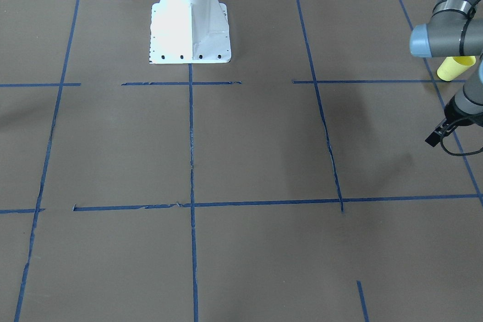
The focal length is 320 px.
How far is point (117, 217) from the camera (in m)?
0.812
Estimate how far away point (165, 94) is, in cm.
97.6
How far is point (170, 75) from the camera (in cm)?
100.3
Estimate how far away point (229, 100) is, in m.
0.978
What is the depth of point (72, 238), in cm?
78.7
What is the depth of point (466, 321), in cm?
75.1
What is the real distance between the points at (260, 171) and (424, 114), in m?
0.564
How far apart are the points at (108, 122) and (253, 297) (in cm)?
61.7
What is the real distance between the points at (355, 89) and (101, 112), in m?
0.792
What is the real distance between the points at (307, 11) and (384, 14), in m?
0.294
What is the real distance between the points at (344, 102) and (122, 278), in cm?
81.6
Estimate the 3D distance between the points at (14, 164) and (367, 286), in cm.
96.2
